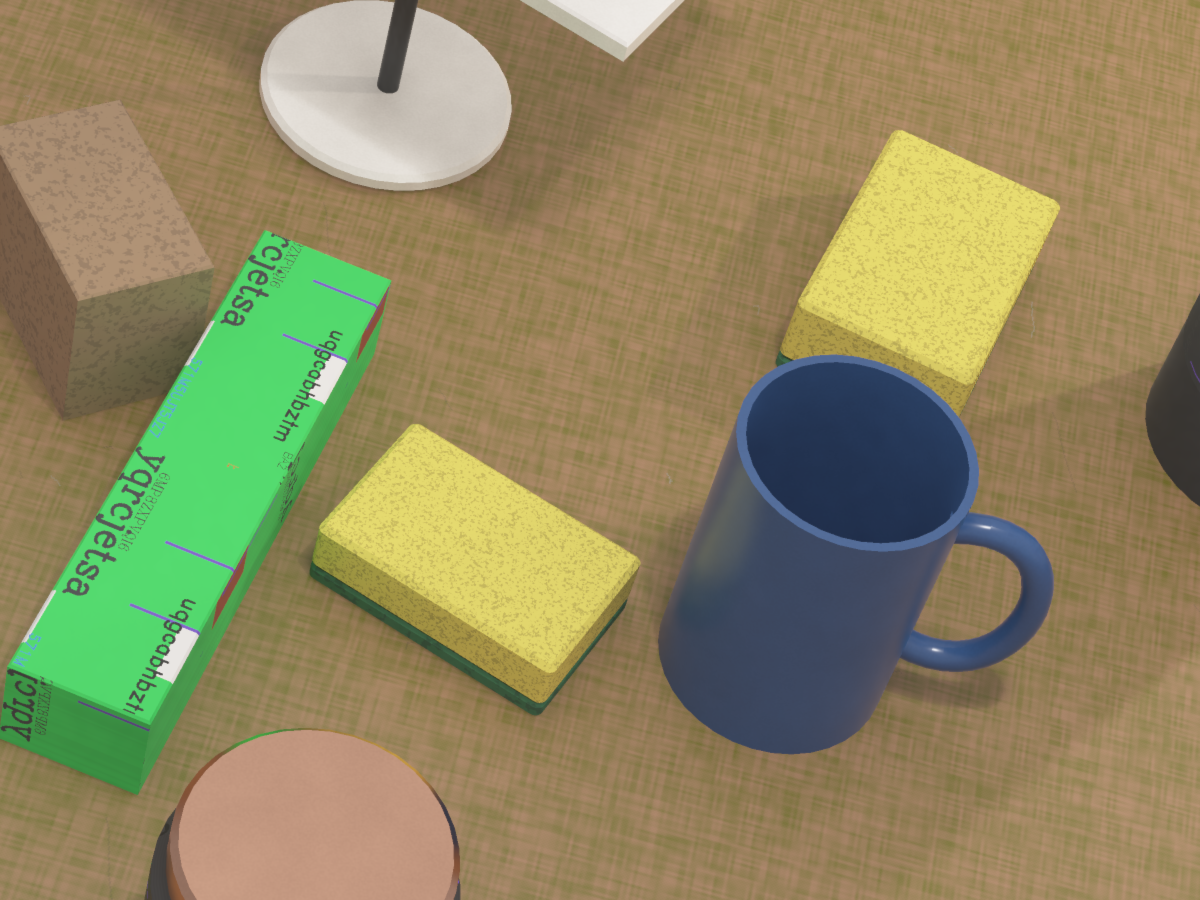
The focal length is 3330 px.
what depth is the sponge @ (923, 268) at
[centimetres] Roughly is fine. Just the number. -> 114
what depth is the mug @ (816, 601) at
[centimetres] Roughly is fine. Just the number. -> 99
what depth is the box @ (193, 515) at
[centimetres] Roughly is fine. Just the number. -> 101
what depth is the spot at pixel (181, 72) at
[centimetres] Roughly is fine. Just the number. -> 118
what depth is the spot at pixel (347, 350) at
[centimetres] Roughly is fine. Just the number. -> 106
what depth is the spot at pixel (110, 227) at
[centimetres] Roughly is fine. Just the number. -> 105
